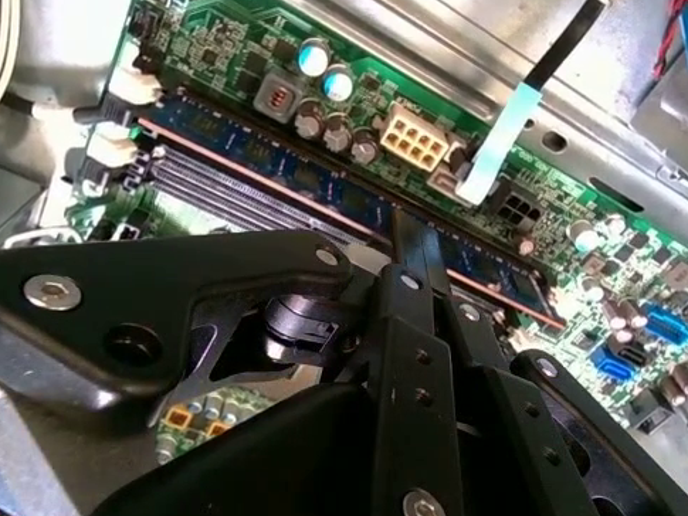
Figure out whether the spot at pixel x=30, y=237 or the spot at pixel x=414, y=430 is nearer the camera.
the spot at pixel x=414, y=430
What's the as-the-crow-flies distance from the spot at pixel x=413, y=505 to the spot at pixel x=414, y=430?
1.3 centimeters
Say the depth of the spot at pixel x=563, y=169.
18.9 centimeters
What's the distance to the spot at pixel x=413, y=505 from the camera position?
6.2 centimeters
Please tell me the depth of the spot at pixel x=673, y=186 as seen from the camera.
19.4 centimeters
